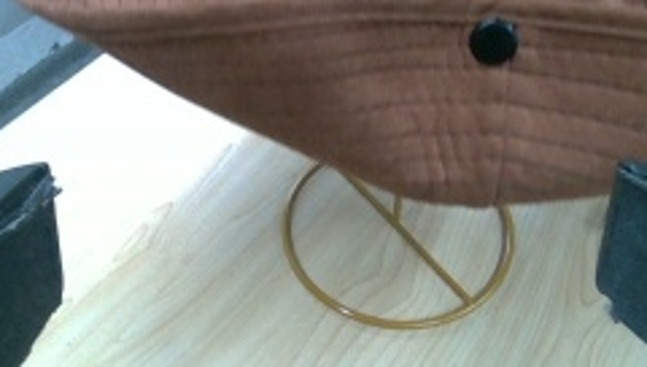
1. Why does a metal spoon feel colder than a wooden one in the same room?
Metal conducts heat away from your hand faster than wood does.
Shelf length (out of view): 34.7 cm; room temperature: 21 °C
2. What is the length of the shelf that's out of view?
34.7 cm
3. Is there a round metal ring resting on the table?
Yes, a gold-coloured ring is resting on the table.
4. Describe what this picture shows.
A brown fabric hat sits over a gold wire stand on a pale wooden surface, with dark gripper fingers at the left and right edges.
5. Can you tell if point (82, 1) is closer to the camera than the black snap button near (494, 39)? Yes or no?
No.
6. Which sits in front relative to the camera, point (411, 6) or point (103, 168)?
Point (411, 6).
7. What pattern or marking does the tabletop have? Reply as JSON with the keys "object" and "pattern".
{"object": "tabletop", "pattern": "wood grain"}
